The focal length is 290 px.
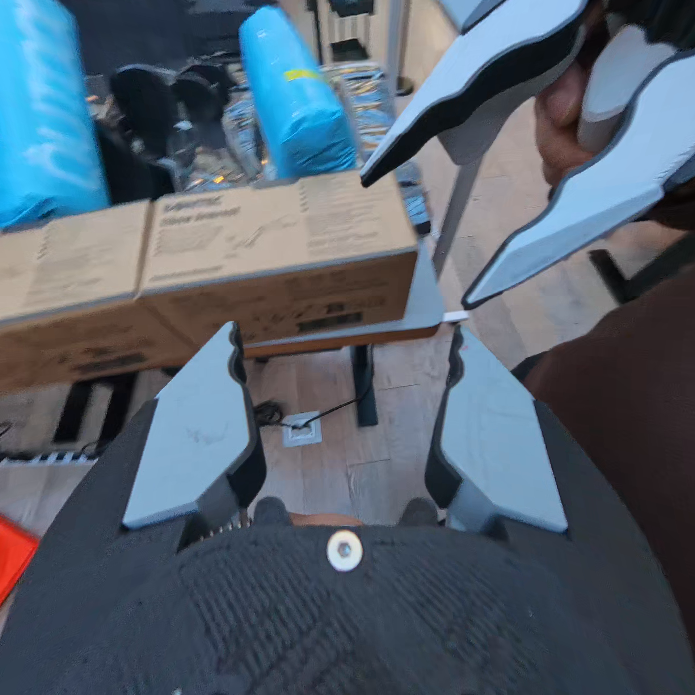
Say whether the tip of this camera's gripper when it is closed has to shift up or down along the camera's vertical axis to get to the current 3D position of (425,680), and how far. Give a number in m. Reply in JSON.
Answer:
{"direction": "down", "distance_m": 0.058}

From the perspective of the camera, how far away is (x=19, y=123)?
34.5 cm

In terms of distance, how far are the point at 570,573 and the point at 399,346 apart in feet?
4.174

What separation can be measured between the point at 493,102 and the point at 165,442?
186 millimetres

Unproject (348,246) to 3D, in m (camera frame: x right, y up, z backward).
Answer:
(0.001, 0.103, -0.298)

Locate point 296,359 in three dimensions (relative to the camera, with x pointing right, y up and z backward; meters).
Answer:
(-0.228, -0.053, -1.307)

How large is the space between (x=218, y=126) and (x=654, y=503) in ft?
2.375

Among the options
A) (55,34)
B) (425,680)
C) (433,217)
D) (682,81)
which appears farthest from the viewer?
(433,217)

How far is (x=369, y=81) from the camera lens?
0.654 metres

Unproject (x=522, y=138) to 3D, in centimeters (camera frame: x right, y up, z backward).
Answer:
(115.9, 138.4, -192.7)

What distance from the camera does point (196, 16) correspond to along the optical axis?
1.702 metres

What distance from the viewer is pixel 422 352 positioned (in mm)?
1291

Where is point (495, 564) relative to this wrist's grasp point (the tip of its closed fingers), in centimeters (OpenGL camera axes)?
(2.5, -5.1, 10.4)

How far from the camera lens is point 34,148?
34.5 centimetres

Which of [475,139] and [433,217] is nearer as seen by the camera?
[475,139]

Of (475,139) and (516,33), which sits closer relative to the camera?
(516,33)

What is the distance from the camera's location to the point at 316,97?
1.138ft

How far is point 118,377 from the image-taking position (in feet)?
3.978

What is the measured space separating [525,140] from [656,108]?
2.476 m

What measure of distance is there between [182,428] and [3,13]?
64.7cm

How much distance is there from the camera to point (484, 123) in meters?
0.143

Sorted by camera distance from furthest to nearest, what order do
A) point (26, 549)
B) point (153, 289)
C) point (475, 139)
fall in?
point (26, 549)
point (153, 289)
point (475, 139)

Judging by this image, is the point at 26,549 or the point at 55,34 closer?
the point at 55,34

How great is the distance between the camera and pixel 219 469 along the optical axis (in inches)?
2.63

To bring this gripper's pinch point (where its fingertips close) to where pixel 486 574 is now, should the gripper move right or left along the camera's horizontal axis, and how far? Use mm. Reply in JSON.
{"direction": "right", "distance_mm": 23}

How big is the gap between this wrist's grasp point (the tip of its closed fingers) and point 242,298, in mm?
196

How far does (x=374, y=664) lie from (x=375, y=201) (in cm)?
35.2
